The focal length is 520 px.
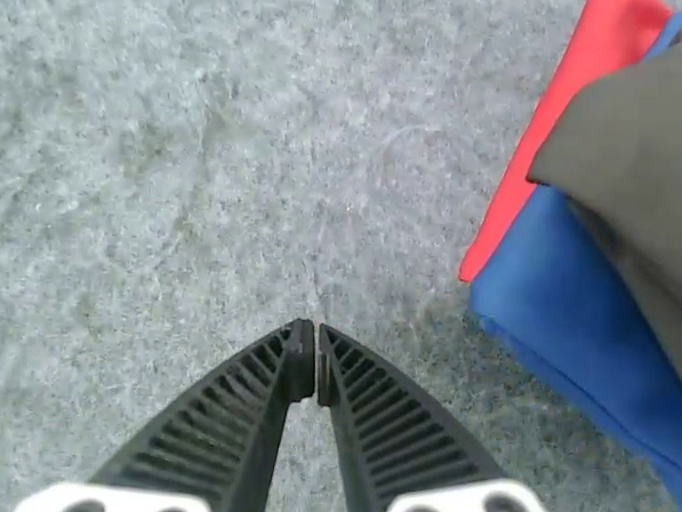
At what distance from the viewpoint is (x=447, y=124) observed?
0.22m

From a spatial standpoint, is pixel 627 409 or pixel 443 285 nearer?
pixel 627 409

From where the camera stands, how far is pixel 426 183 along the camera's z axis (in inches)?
8.36

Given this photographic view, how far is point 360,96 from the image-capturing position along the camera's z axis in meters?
0.22

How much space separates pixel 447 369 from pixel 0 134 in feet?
0.66

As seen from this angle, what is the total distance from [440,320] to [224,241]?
8.9 centimetres

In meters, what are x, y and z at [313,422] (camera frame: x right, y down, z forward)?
(-0.010, 0.059, 0.187)

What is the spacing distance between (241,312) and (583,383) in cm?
11.8

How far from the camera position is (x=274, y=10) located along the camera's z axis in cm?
22.9

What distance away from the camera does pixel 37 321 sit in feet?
0.63

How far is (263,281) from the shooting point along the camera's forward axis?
7.85 inches

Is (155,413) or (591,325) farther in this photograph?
(155,413)

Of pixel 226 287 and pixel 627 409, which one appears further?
pixel 226 287

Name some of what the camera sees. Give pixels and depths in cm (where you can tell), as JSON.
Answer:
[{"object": "blue shirt", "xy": [582, 333], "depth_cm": 13.6}, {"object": "red shirt", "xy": [551, 112]}]

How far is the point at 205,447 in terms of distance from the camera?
0.292ft

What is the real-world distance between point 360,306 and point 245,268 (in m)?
0.05

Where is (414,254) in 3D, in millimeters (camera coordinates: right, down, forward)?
(29, -1, 205)

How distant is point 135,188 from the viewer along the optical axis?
206 millimetres
